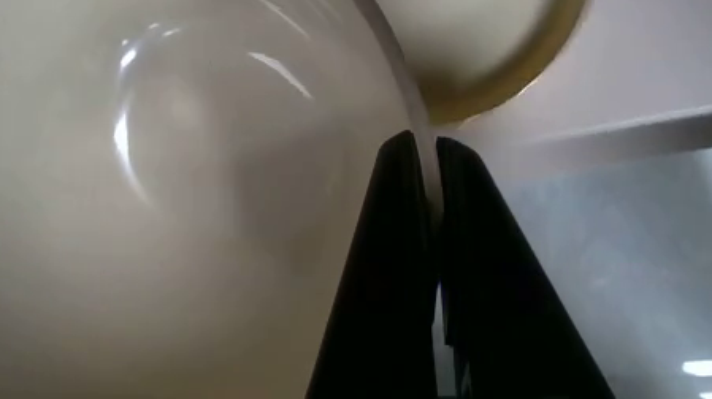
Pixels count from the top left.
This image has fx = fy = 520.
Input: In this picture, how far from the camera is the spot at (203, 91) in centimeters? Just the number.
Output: 17
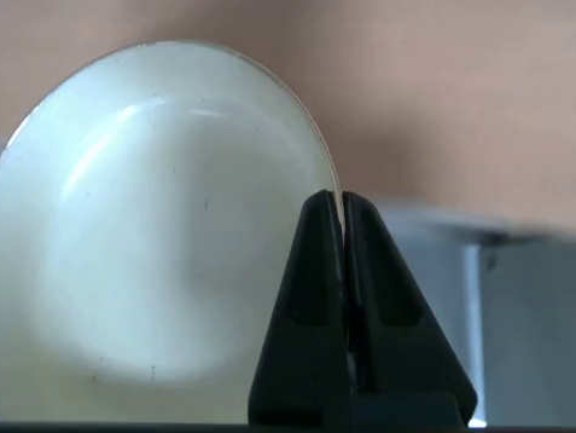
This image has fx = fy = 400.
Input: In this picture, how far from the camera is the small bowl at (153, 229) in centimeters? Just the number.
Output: 17
